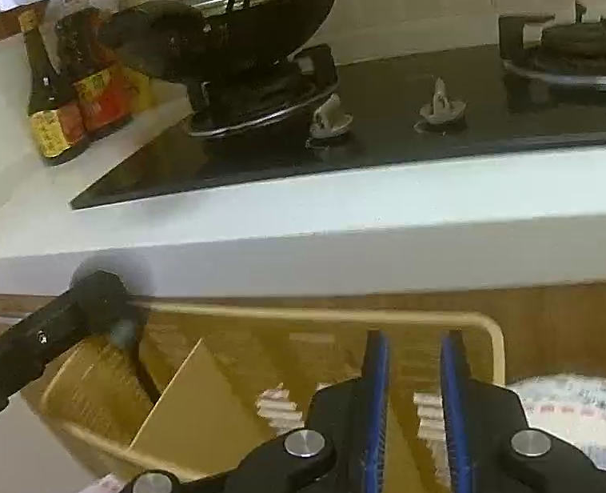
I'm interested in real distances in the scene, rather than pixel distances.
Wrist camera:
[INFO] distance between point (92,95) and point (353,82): 49.8cm.
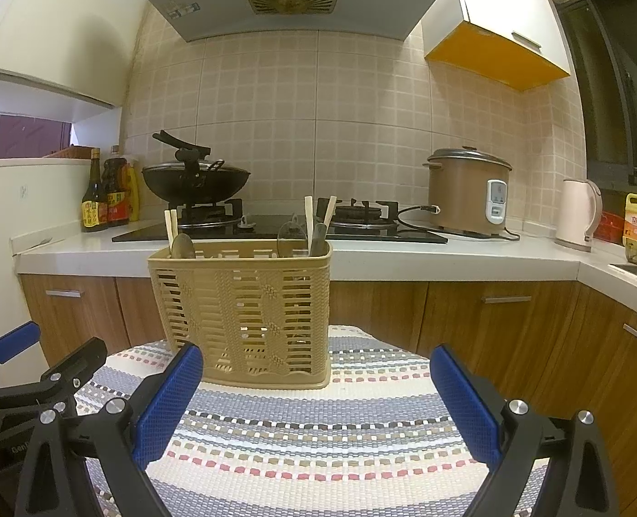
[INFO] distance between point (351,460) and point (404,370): 13.7cm.
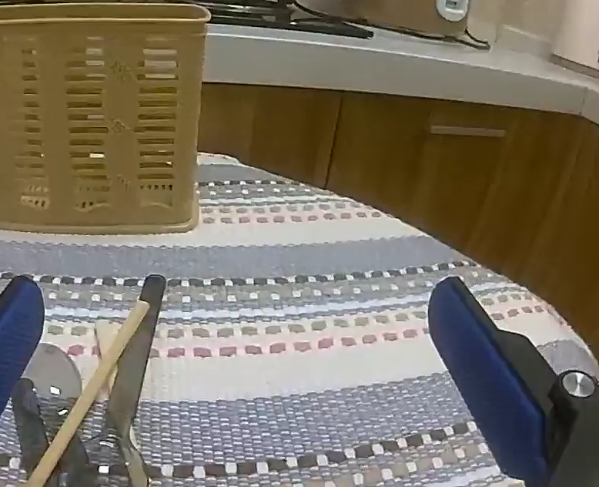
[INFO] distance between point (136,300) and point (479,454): 19.5cm.
